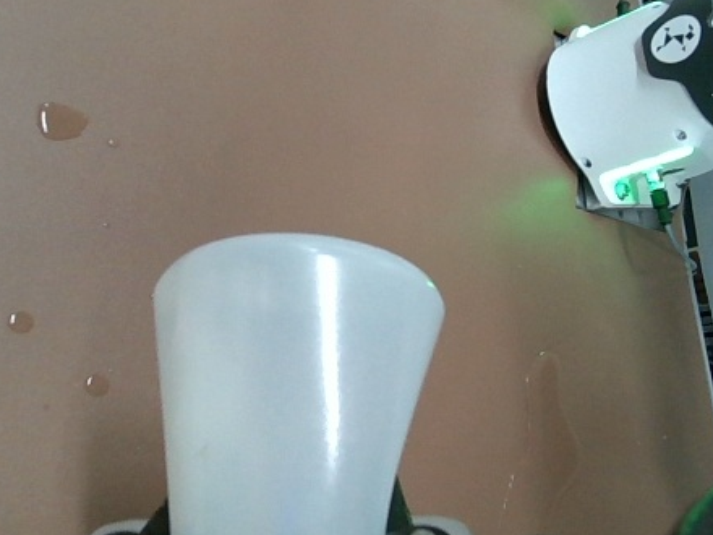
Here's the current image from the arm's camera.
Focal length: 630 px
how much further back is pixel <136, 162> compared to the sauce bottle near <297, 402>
0.194m

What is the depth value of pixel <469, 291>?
0.453m

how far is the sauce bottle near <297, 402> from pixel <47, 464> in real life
0.193m

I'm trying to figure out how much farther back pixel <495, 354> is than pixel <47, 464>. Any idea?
0.197m

